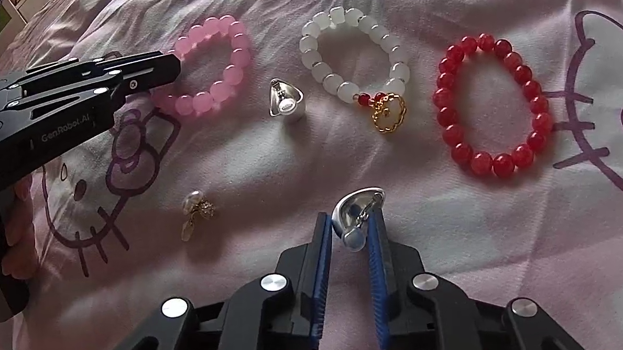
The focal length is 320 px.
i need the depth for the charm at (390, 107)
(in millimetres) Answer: About 149 millimetres.
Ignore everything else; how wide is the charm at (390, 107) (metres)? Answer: About 0.016 metres.
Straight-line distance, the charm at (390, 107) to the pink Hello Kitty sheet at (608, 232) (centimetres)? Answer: About 11.4 centimetres.
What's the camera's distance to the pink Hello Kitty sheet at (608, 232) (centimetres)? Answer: About 9.4 centimetres.
